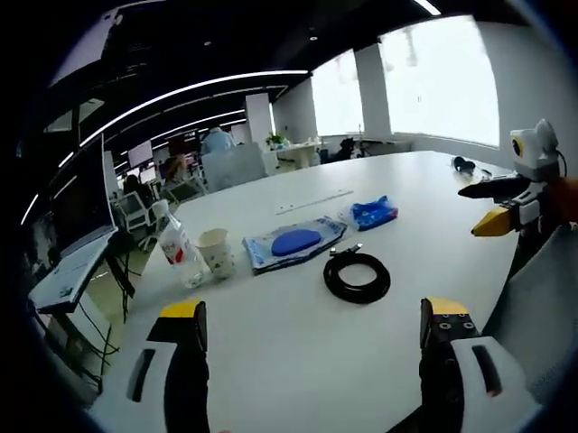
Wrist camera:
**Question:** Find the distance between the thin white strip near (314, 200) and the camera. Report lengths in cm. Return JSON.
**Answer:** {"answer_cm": 64.8}

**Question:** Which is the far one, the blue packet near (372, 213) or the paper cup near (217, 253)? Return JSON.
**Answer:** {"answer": "blue packet"}

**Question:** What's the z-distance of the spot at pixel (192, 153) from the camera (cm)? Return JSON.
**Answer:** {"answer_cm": 277.7}

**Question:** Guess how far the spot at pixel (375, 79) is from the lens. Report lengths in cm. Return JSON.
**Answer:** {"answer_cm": 231.6}

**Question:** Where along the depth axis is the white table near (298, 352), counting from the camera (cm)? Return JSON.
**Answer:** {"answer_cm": 19.4}

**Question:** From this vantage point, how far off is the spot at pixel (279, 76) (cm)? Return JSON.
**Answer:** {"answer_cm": 412.9}

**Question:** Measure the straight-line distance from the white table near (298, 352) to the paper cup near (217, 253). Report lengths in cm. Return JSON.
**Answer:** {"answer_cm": 21.4}

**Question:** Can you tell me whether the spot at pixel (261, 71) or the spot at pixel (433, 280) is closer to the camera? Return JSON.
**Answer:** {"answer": "spot at pixel (433, 280)"}

